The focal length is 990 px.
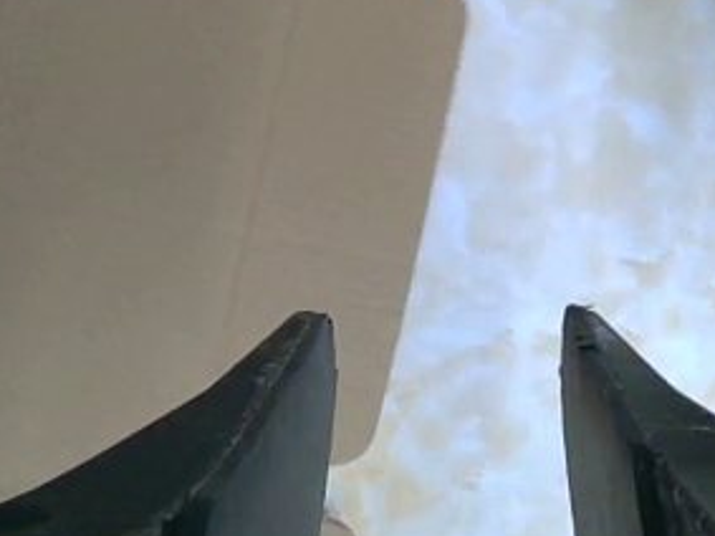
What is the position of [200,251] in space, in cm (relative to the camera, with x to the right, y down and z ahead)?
(-4.6, -0.5, 29.7)

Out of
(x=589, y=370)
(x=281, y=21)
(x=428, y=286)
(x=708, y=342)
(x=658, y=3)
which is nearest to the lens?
(x=589, y=370)

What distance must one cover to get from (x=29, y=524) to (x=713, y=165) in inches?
13.99

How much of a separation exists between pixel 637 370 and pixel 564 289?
9.78 inches

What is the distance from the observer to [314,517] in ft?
0.422

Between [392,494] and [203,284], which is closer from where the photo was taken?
[203,284]

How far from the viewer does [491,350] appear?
348 millimetres

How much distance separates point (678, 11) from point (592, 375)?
29.2 cm

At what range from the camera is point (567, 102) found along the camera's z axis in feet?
1.140

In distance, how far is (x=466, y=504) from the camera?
0.352 m

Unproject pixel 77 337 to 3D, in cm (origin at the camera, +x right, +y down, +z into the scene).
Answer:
(-7.8, 1.9, 28.5)

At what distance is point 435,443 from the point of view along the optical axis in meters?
0.343

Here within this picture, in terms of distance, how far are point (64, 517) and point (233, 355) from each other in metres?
0.229

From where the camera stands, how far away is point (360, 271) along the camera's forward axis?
32.0 cm

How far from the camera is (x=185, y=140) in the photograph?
0.290 m

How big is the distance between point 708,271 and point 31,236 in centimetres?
25.7

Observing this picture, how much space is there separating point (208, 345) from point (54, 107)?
3.22 inches

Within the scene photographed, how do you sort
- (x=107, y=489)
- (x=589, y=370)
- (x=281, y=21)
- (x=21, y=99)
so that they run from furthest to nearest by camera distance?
1. (x=281, y=21)
2. (x=21, y=99)
3. (x=589, y=370)
4. (x=107, y=489)

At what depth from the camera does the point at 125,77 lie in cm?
28.0

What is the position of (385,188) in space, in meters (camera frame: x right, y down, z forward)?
(0.009, -0.026, 0.320)

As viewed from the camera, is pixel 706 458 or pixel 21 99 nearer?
pixel 706 458

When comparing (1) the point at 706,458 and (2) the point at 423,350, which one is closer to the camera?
(1) the point at 706,458

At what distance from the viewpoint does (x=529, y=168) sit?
1.128ft
